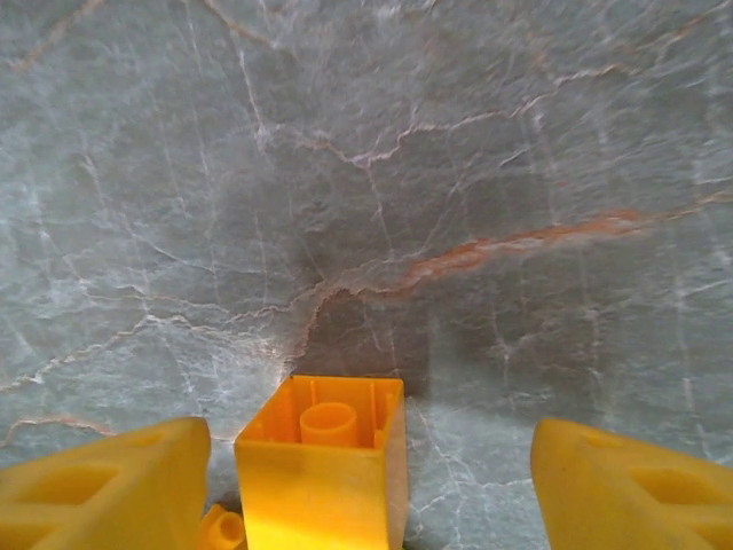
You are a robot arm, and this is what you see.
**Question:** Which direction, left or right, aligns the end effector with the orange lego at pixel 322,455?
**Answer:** left

